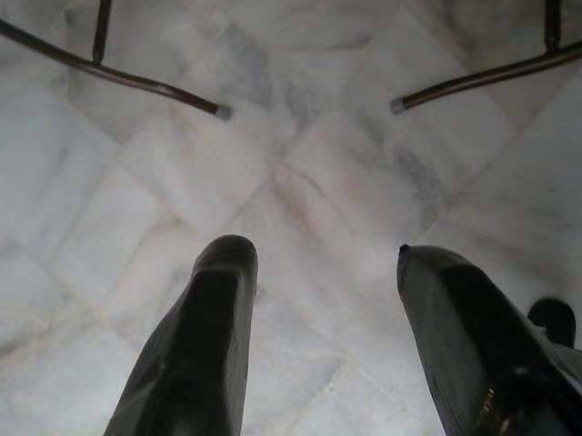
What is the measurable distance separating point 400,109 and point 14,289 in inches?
33.97

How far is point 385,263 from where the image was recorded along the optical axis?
25.97 inches

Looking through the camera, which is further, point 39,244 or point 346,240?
point 39,244

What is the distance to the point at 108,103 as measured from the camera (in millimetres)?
800

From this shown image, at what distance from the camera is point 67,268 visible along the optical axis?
0.760 meters

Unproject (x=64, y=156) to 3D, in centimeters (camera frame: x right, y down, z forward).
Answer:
(-50.3, -13.2, 80.5)

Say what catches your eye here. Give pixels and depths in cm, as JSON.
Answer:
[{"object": "pale tiled floor", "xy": [299, 163], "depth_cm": 69.8}]

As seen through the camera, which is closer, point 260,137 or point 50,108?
point 260,137

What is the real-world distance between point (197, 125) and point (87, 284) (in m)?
0.390

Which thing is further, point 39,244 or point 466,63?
point 39,244

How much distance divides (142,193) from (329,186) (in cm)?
37.6

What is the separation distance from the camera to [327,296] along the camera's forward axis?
66.7 centimetres

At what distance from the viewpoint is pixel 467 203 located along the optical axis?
25.60 inches

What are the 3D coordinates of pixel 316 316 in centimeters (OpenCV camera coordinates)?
(3.9, 17.9, 66.6)

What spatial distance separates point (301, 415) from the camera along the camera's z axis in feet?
2.144

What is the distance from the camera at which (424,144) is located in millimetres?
668

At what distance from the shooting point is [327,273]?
67.1 centimetres

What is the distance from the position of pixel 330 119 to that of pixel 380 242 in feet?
0.808
